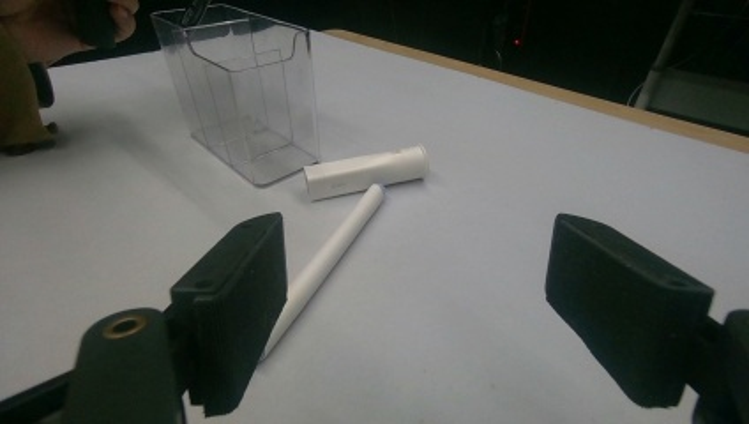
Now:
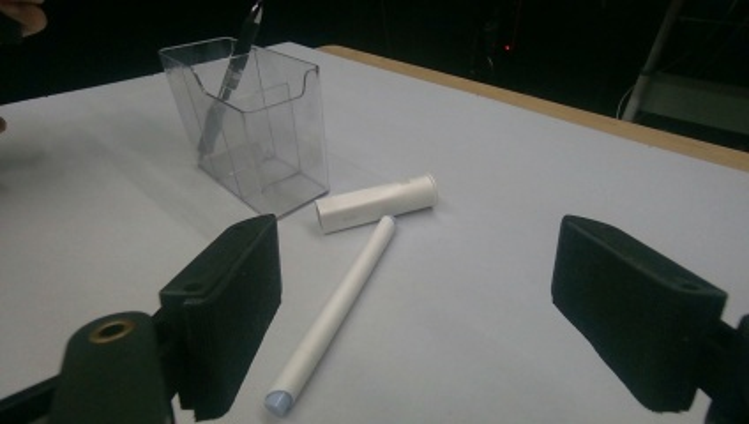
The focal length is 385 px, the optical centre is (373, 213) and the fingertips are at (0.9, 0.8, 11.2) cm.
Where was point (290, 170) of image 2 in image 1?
[282, 141]
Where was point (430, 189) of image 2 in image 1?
[421, 161]
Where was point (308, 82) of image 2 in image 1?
[297, 44]
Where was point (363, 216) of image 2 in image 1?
[351, 184]
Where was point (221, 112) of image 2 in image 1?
[212, 76]
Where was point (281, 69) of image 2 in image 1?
[273, 34]
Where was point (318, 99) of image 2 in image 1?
[309, 64]
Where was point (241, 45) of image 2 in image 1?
[234, 9]
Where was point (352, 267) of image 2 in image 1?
[336, 231]
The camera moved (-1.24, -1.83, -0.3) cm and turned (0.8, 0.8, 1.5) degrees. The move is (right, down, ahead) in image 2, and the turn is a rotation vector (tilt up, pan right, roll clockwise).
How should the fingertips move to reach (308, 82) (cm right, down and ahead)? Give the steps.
Match in image 1: (297, 44)
Lens distortion: small
Corrected for the turn = (297, 44) rotated by (-0.8, -0.8, -1.5) degrees = (288, 52)
Disparity in y = 52 - 82 = -30 px
Pixels from centre = 52 - 213 = -161 px
Depth = (focal length * move down - pixels from centre * move ahead) / disparity = (385 * (-1.83) - (-161) * (-0.3)) / (-30) = (-704.55 - 48.3) / (-30) = -752.85 / (-30) = 25.1 cm
Right of the camera = (x - centre x) * depth / focal length = (308 - 373) * 25.1 / 385 = -4.2 cm
Down from the camera = (y - centre y) * depth / focal length = (82 - 213) * 25.1 / 385 = -8.5 cm
From the fingertips = (right, down, depth) - fingertips = (-4.2, -8.5, 25.1) - (0.9, 0.8, 11.2) = (-5.1, -9.3, 13.9) cm
Between the fingers? no
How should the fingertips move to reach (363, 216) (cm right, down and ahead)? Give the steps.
Match in image 1: (351, 184)
Lens distortion: small
Corrected for the turn = (351, 184) rotated by (-0.8, -0.8, -1.5) degrees = (345, 190)
Disparity in y = 190 - 216 = -26 px
Pixels from centre = 190 - 213 = -23 px
Depth = (focal length * move down - pixels from centre * move ahead) / disparity = (385 * (-1.83) - (-23) * (-0.3)) / (-26) = (-704.55 - 6.9) / (-26) = -711.45 / (-26) = 27.4 cm
Right of the camera = (x - centre x) * depth / focal length = (363 - 373) * 27.4 / 385 = -0.7 cm
Down from the camera = (y - centre y) * depth / focal length = (216 - 213) * 27.4 / 385 = 0.2 cm
From the fingertips = (right, down, depth) - fingertips = (-0.7, 0.2, 27.4) - (0.9, 0.8, 11.2) = (-1.6, -0.6, 16.2) cm
Between the fingers? no
